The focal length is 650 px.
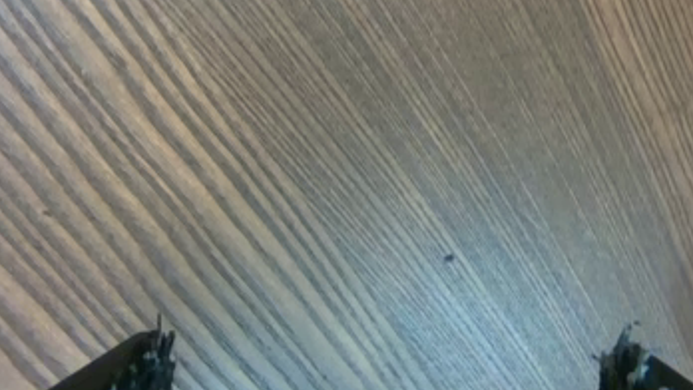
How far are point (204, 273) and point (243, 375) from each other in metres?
0.05

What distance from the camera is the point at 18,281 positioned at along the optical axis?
0.22m

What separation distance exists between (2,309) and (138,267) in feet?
0.14

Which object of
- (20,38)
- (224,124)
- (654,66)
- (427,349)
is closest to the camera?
(20,38)

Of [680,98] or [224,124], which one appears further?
[680,98]

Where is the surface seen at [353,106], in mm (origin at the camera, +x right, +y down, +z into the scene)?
(3, -30, 214)

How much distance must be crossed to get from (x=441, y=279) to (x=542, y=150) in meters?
0.06

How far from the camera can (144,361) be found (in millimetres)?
92

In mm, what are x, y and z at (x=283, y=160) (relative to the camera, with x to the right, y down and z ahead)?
(-20, -12, 218)

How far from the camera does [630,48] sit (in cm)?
22.8

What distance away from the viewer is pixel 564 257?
0.26 metres

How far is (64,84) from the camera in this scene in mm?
193

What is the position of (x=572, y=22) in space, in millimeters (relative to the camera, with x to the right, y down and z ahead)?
(80, -61, 218)

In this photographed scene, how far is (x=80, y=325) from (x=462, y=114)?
149mm

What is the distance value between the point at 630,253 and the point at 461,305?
3.06 inches

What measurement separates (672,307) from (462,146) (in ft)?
0.46

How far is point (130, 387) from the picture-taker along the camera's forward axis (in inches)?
3.47

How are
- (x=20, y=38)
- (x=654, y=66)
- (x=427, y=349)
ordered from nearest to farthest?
(x=20, y=38) < (x=654, y=66) < (x=427, y=349)

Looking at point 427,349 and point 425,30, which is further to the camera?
point 427,349

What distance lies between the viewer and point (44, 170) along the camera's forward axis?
20.2 cm

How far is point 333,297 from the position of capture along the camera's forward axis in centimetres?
24.5

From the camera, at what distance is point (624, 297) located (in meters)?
0.28
